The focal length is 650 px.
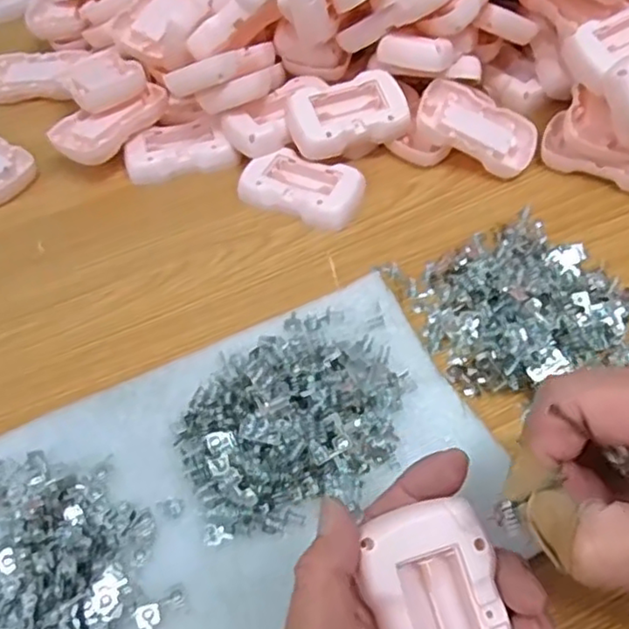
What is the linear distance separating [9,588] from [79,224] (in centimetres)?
25.7

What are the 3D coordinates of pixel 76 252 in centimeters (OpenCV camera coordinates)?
(-16.8, -4.3, 46.0)

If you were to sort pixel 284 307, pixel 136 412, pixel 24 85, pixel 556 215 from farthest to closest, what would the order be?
pixel 24 85 → pixel 556 215 → pixel 284 307 → pixel 136 412

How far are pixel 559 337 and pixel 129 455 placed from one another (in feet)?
0.815

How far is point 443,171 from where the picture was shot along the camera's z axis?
489 mm

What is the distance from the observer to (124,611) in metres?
0.301

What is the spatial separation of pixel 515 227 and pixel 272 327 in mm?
184

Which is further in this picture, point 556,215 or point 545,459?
point 556,215

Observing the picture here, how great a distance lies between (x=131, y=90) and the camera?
0.502 metres

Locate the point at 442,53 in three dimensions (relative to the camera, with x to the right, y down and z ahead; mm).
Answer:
(92, -187, 466)

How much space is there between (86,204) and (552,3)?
386 millimetres

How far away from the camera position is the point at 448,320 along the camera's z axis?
40.0 centimetres

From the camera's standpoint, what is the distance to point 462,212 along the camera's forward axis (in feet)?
1.542

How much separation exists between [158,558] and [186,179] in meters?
0.288

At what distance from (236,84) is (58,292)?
7.59 inches

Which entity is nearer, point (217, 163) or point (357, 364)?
point (357, 364)

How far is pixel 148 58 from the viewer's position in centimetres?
52.9

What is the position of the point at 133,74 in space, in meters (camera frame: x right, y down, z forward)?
(-0.141, -0.187, 0.508)

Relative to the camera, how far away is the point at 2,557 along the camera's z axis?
0.313 metres

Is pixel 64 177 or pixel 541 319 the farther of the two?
pixel 64 177

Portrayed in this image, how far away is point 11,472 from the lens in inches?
13.58

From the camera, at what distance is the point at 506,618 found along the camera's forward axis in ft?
0.780

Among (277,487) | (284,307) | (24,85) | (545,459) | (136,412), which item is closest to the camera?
(545,459)
